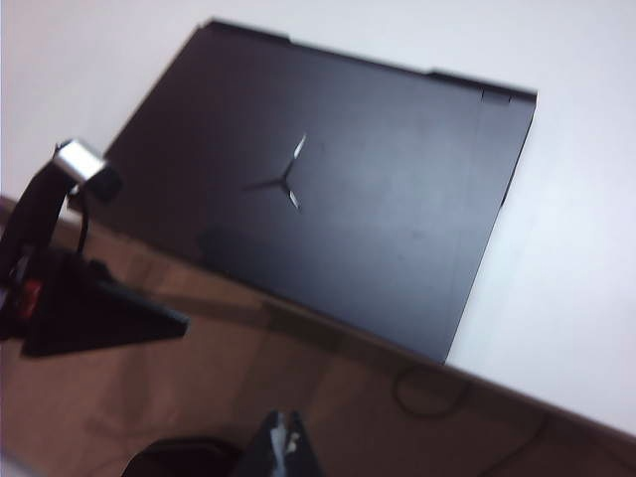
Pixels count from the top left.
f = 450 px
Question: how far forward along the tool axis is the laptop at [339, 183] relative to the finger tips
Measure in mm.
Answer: 300 mm

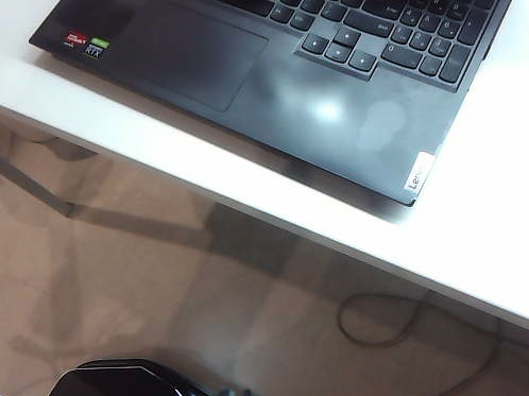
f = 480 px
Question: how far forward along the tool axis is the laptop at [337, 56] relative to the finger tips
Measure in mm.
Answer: 329 mm

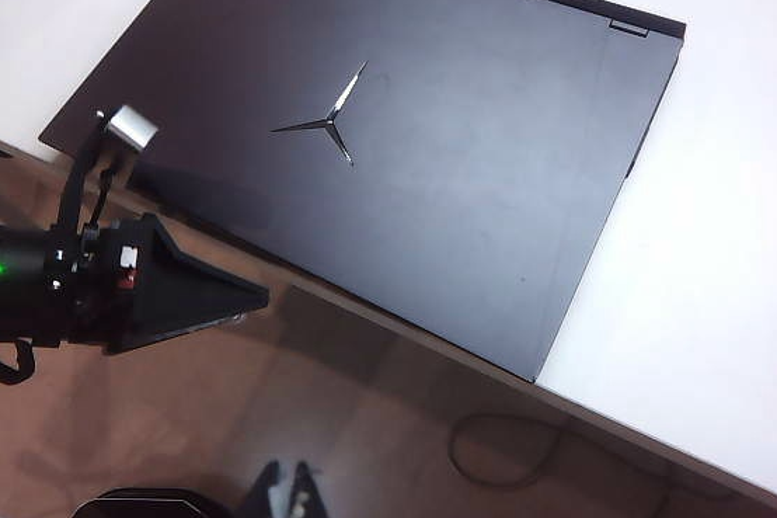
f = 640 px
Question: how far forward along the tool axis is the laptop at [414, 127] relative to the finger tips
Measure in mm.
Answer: 319 mm

